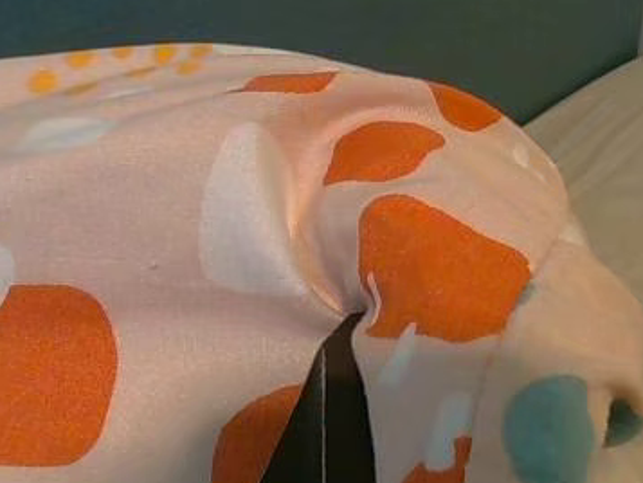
Measured from the camera, the closer of the spot at <101, 114> and the fabric at <429, 285> is the fabric at <429, 285>.
Along the camera's viewing axis, the spot at <213, 262> is 12cm out.
The distance from the camera to the spot at <577, 65> exceeds that to the spot at <278, 218> by 78cm.
The 3D distance between the fabric at <429, 285> and the spot at <566, 235> comes to 2cm.
